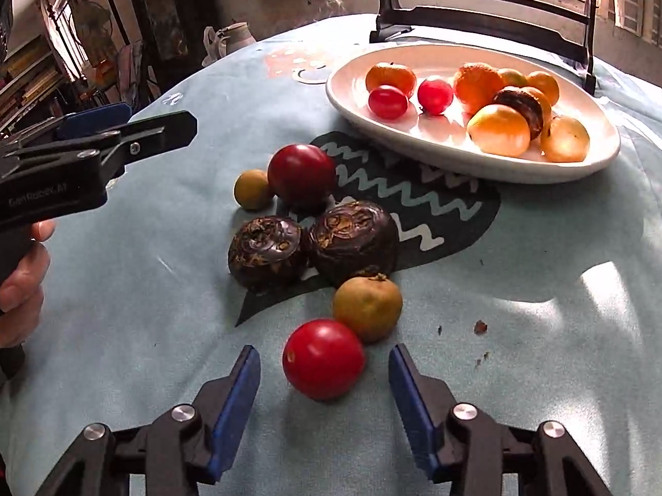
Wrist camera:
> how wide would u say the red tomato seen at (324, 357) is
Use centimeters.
Around 3 centimetres, I'd say.
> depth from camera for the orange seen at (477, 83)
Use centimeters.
Its depth is about 19 centimetres.
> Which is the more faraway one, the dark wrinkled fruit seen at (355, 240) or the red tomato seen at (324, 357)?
The dark wrinkled fruit, I'd say.
